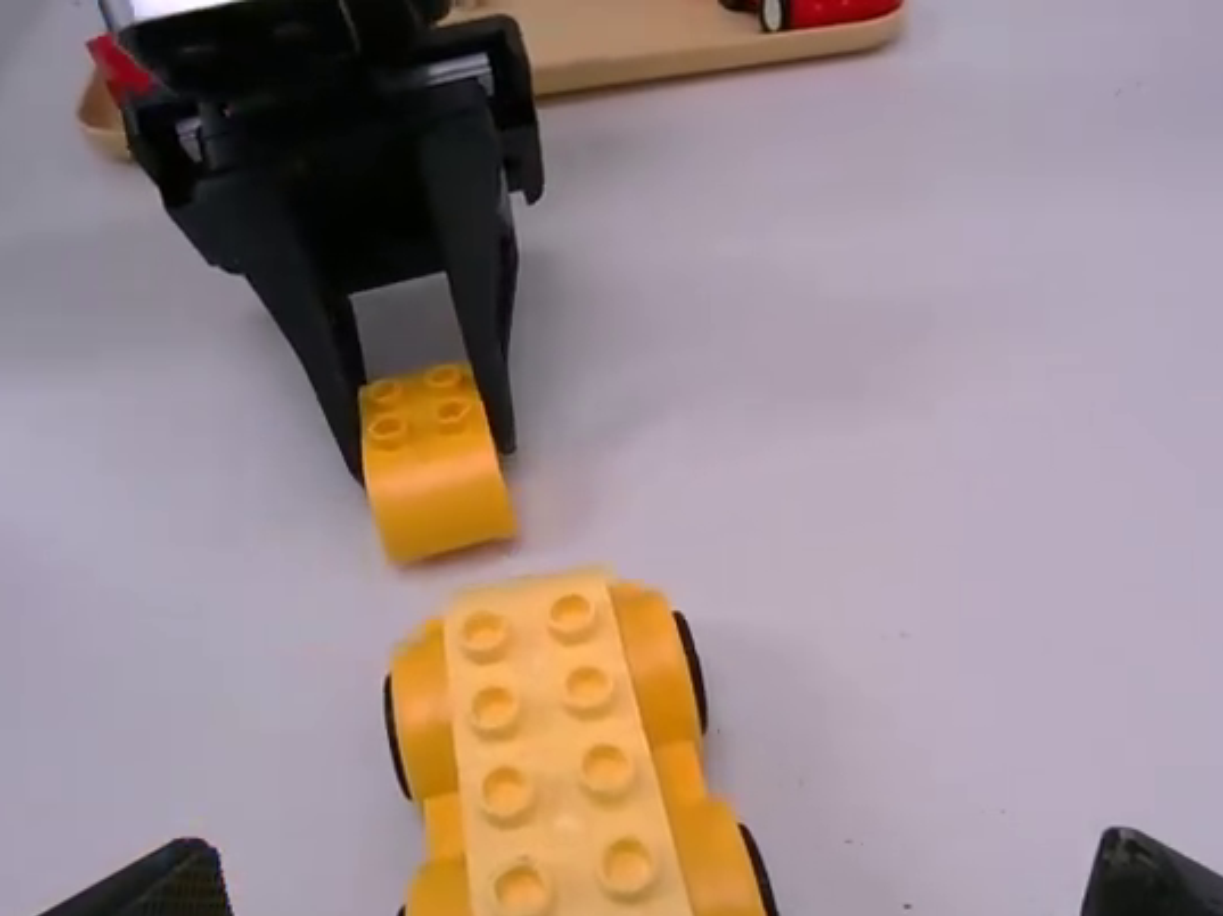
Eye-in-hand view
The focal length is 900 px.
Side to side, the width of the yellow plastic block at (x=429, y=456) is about 3 cm.
